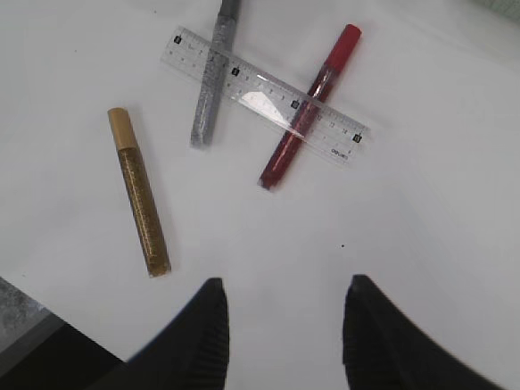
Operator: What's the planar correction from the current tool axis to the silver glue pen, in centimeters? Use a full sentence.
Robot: Lining up the fingers on the silver glue pen means moving them 3.7cm to the left and 5.3cm up.
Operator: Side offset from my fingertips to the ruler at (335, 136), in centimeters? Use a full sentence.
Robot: In the left-right direction, the ruler is displaced from the claw by 4.0cm to the right.
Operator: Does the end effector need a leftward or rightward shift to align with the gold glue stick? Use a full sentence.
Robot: To grasp the gold glue stick, the jaws have to slide left.
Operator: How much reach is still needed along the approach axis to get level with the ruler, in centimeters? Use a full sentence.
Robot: Moving straight along its axis, the tool tip reaches the level of the ruler after 19.4cm.
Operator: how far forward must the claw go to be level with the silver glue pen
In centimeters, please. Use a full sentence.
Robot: Along where the gripper points, the separation between its tips and the silver glue pen is 24.4cm.
